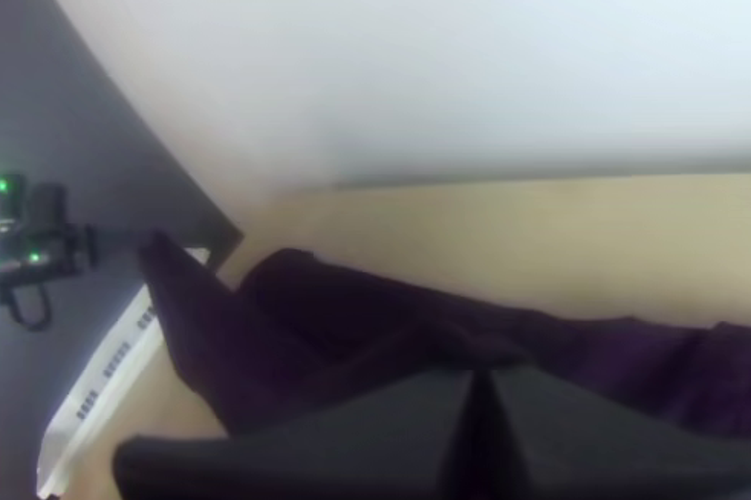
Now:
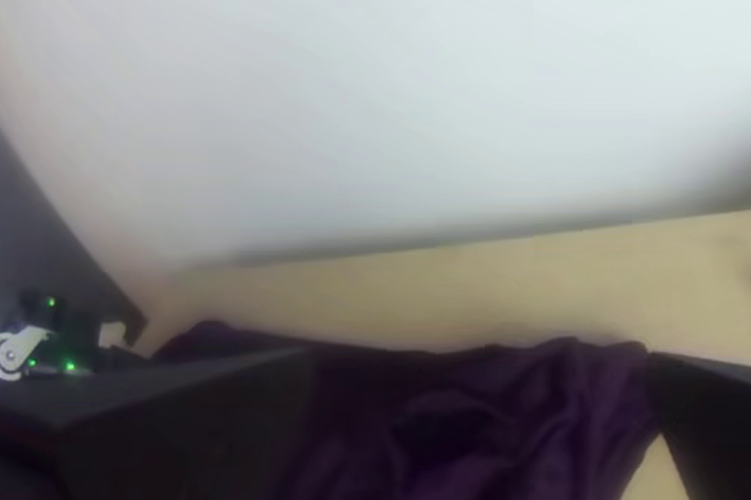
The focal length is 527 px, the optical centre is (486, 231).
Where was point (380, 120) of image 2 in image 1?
[500, 26]
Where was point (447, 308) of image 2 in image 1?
[573, 256]
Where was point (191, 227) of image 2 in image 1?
[288, 145]
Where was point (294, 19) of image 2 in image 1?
out of view
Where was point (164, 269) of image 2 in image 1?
[261, 189]
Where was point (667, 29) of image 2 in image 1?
out of view
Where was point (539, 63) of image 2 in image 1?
out of view
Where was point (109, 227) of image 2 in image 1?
[204, 145]
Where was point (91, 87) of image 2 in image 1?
[177, 1]
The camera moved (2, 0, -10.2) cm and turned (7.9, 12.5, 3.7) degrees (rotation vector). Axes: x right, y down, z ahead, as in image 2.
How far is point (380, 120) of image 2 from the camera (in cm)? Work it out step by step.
Match in image 1: (500, 26)
Lens distortion: too large to triangulate
Depth ≈ 66.7 cm
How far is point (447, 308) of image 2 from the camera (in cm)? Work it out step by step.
Match in image 1: (573, 256)
Lens distortion: small
With the camera's turn undone = (573, 256) rotated by (-7.9, -12.5, -3.7) degrees = (461, 327)
Parallax in y = 327 - 308 = 19 px
Pixels from centre = 327 - 231 = 96 px
Depth = (focal length · move down - pixels from centre · move ahead) / parallax = (527 · 0 - 96 · (-10.2)) / 19 = (0 - (-979.2)) / 19 = 979.2 / 19 = 51.5 cm
